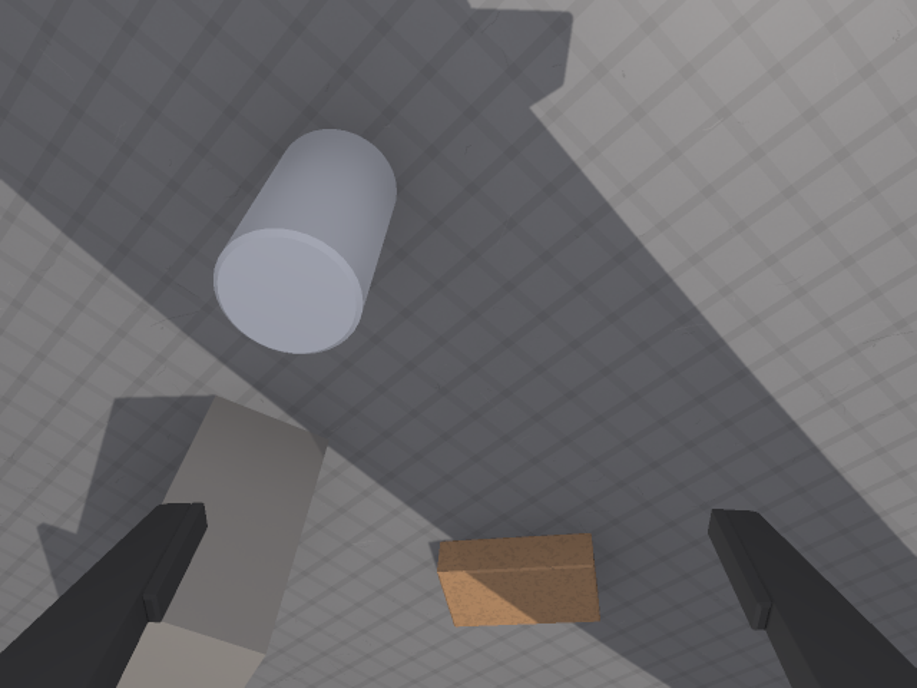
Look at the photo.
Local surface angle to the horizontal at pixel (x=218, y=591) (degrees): 90
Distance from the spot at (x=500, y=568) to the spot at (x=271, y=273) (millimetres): 176
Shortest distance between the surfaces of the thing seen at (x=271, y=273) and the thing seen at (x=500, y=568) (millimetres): 145
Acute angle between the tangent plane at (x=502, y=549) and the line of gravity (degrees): 0
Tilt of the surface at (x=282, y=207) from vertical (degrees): 0
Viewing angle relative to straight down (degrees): 38
